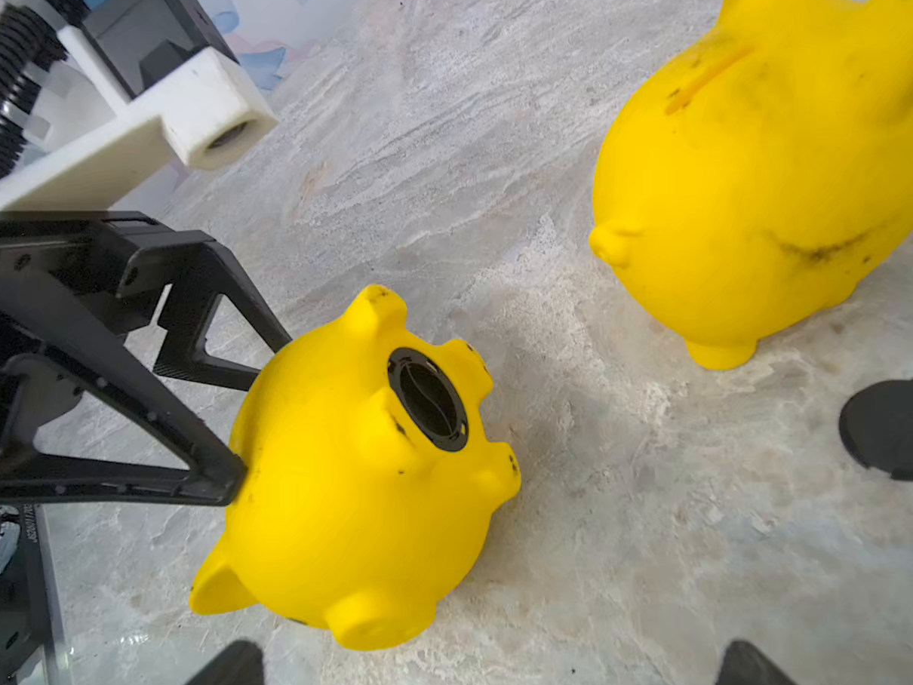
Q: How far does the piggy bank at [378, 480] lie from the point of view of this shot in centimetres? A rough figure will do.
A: 16 centimetres
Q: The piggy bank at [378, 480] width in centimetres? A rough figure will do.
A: 10 centimetres
